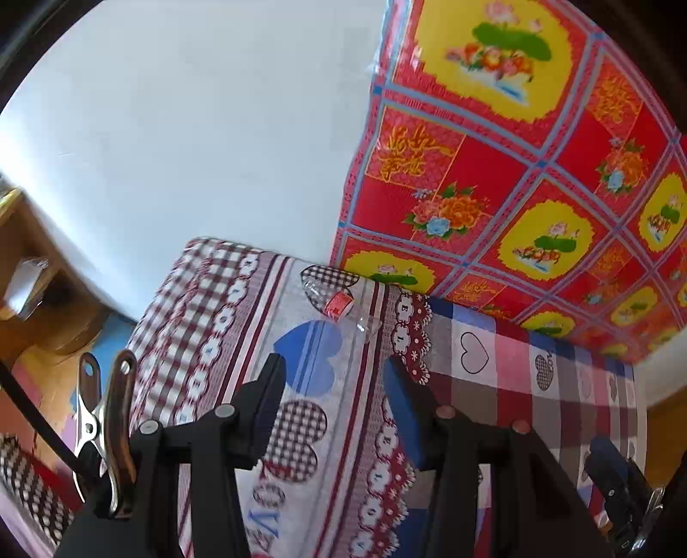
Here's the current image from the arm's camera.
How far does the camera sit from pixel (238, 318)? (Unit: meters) 0.253 meters
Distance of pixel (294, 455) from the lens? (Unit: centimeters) 19.6 centimeters
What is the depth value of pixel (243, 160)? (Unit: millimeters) 232 millimeters
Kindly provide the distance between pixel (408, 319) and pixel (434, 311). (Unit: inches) 1.6 inches
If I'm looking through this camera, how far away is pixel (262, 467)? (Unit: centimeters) 18.6 centimeters
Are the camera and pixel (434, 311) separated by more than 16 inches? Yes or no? No
